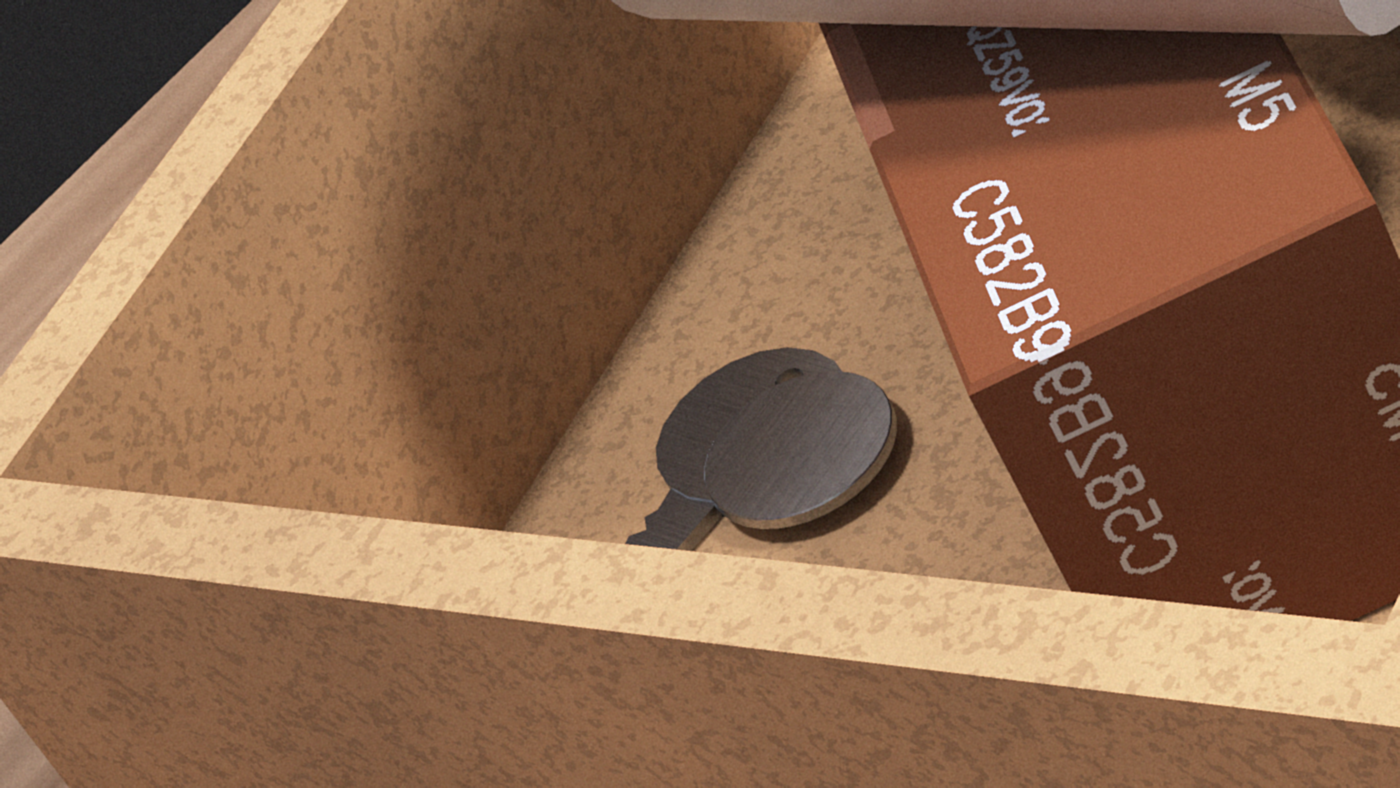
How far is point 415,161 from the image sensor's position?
0.546 m

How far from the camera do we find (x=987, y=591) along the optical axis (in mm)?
410

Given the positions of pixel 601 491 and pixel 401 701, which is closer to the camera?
pixel 401 701

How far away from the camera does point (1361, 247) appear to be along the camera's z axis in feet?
1.498

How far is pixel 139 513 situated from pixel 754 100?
0.156 m

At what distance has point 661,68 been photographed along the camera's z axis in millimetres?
586

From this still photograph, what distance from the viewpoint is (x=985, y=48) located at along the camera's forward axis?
0.500 meters

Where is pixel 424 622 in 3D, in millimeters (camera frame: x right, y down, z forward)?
(-29, 24, 445)

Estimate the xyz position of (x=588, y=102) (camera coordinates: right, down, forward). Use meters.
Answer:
(-0.015, -0.039, 0.574)

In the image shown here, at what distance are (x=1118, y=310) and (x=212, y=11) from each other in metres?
2.017

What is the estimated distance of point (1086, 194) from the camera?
1.553 feet

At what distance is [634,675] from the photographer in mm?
433

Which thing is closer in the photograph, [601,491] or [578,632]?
[578,632]

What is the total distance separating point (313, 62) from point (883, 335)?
8.5cm

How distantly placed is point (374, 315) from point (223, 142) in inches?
1.30

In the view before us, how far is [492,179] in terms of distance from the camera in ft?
1.833

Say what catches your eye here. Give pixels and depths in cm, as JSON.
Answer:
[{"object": "coin", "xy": [800, 449], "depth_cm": 54.3}]

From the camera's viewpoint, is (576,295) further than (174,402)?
Yes
